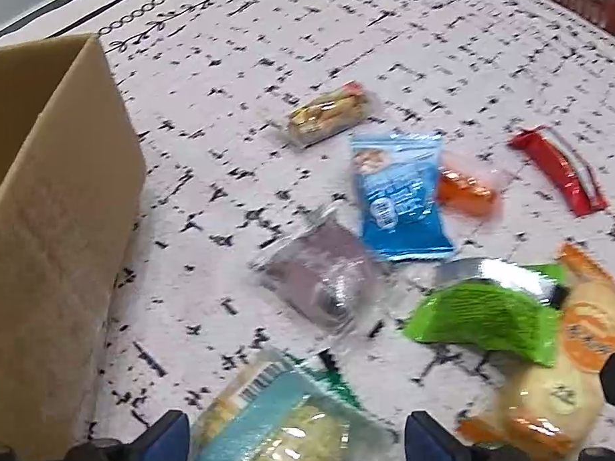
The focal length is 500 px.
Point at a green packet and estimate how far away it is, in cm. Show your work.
Position in the image: (487, 316)
Opposite edges: (478, 347), (491, 281)
Span in the image = √((491 − 478)² + (347 − 281)²) = 67 px
Physical span ≈ 2.5 cm
Depth = focal length × physical span ÷ span in the image = 500 × 2.5 ÷ 67 = 18.7 cm
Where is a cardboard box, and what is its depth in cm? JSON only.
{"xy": [52, 207], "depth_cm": 13.3}
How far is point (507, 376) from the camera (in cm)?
18.4
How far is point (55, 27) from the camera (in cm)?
31.7
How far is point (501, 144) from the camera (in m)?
0.26
